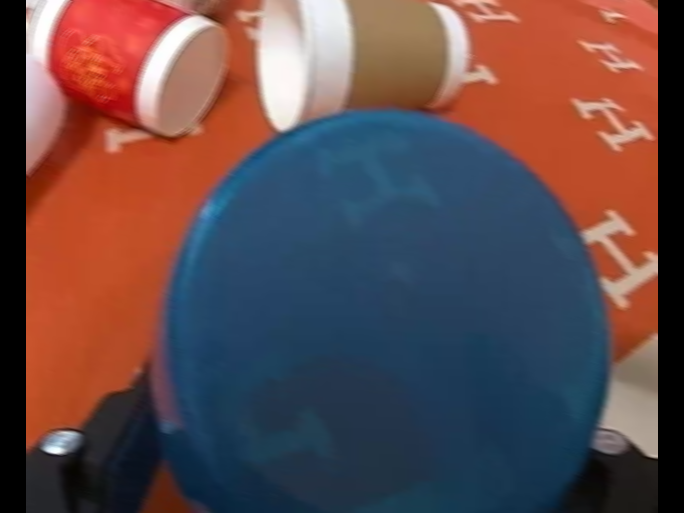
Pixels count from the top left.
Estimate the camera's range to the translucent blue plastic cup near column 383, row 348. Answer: 6.0 centimeters
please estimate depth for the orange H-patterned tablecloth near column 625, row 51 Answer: 34.5 centimeters
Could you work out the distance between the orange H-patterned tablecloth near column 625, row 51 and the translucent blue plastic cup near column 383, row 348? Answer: 42.3 centimeters
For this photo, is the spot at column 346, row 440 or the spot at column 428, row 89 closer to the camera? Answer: The spot at column 346, row 440
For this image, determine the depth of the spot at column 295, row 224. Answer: 6.1 centimeters
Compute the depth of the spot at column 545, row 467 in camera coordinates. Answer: 5.9 centimeters
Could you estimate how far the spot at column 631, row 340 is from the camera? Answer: 16.8 centimeters
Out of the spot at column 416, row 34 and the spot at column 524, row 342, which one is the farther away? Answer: The spot at column 416, row 34
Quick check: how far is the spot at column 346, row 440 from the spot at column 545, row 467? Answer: 2.9 centimeters
